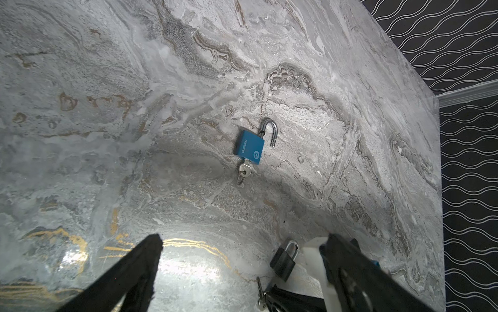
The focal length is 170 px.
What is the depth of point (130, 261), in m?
0.073
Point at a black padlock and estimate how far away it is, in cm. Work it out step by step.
Position in the image: (282, 263)
Opposite edges: (276, 274), (295, 241)
Size in pixels = √((295 − 276)² + (274 − 241)²) = 38 px
True size ≈ 5.3 cm
Depth = focal length × true size ÷ size in pixels = 170 × 5.3 ÷ 38 = 23.7 cm
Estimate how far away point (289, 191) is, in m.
0.278
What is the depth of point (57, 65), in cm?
16.4
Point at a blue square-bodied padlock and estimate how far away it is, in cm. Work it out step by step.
Position in the image: (249, 150)
Opposite edges: (238, 142), (262, 151)
Size in pixels = √((262 − 238)² + (151 − 142)²) = 26 px
True size ≈ 3.6 cm
Depth = focal length × true size ÷ size in pixels = 170 × 3.6 ÷ 26 = 23.5 cm
